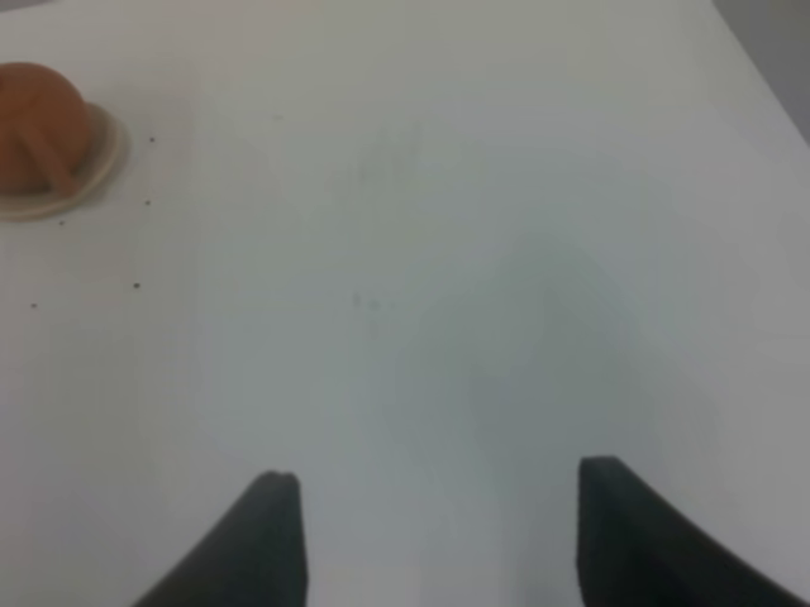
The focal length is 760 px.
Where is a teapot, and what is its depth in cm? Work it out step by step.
Pixel: (39, 125)
Endpoints: (46, 67), (46, 187)
Apparent span = 187 − 67 = 120 px
Real span ≈ 7.2 cm
Depth = focal length × real span ÷ apparent span = 760 × 7.2 ÷ 120 = 45.6 cm
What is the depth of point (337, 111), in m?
0.54
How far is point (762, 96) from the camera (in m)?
0.48
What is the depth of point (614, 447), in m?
0.36
